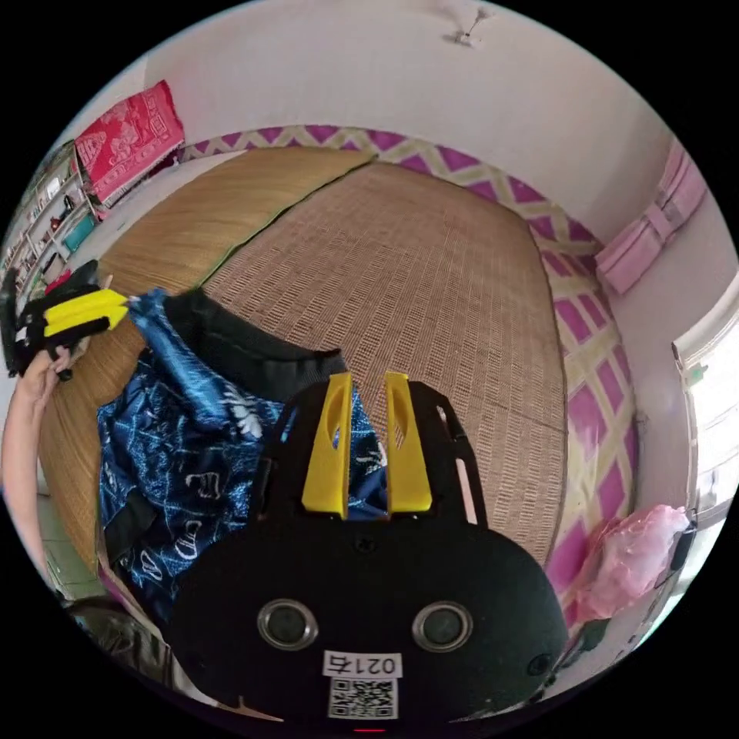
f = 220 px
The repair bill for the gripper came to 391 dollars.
- Report the point-to-point distance between the woven mat at (431,292) and pixel (217,262). Measure in centimetres. Just the number.
= 53.7
- Of the two, pixel (493,282) and pixel (373,304), which one is farther back?
= pixel (493,282)
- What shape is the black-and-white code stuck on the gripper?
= The code is square.
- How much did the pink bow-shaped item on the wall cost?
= The photo can't show what it cost, so I can't tell.
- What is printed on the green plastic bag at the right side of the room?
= The plastic bag at the right is pink, not green.
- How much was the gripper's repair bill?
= 391 dollars
- Where along the depth axis is pixel (217,262), counting from the camera in centimetres? Just the number.
= 42.5
